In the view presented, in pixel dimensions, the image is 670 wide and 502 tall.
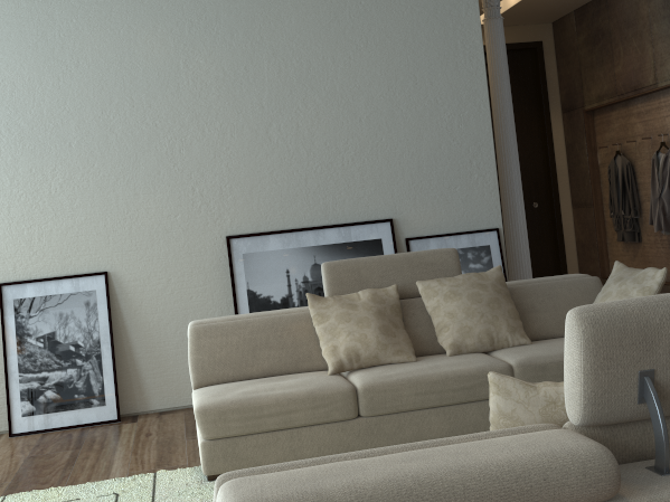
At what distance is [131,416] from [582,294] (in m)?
3.13

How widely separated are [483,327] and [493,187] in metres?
2.12

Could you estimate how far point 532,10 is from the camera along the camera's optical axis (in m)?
9.53

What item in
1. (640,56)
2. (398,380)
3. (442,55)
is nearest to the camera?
(398,380)

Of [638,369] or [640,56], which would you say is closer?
[638,369]

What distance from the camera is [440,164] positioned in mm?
7124

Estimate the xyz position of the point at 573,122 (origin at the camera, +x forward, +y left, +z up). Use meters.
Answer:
(10.08, -2.45, 1.32)

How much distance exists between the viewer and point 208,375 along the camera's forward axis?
5.21 metres

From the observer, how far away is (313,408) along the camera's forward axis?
15.6 feet

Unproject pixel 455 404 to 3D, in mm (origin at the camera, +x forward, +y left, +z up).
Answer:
(4899, -595, -751)

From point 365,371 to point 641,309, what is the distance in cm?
310

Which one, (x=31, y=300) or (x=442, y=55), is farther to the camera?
(x=442, y=55)

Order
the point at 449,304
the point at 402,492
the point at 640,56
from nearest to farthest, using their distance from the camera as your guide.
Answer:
the point at 402,492, the point at 449,304, the point at 640,56

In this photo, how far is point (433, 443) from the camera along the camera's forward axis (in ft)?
6.94

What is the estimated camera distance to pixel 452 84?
23.4 ft

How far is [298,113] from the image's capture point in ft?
22.8

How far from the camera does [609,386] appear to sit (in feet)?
6.78

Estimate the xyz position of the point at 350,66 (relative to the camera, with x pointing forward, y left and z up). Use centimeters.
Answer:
(701, -11, 131)

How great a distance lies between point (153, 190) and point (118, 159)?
32 cm

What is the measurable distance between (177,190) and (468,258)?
2111mm

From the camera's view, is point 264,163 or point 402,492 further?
point 264,163

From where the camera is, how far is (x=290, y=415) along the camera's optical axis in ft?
15.6

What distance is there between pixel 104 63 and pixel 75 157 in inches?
26.3
